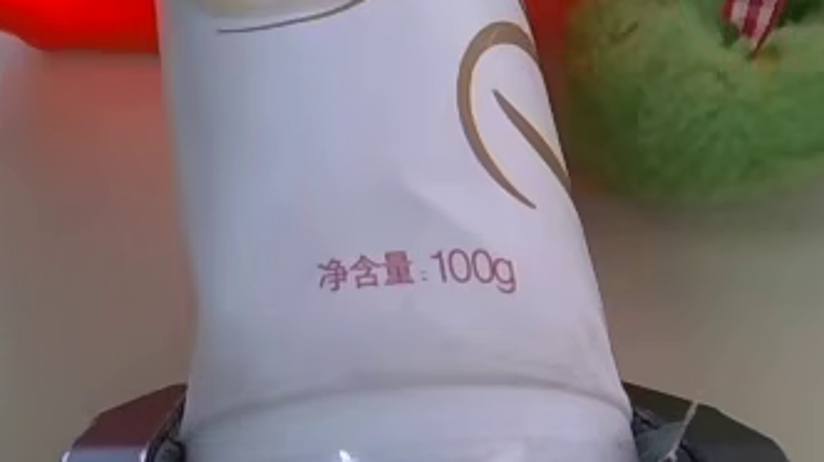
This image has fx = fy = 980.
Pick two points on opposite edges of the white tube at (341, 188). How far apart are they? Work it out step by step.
True size ≈ 3.7 cm
Opposite edges: (184, 198), (563, 176)
Size in the image = √((563 − 184)² + (198 − 176)²) = 380 px
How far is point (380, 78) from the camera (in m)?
0.09
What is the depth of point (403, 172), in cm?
8.7
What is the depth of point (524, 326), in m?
0.08
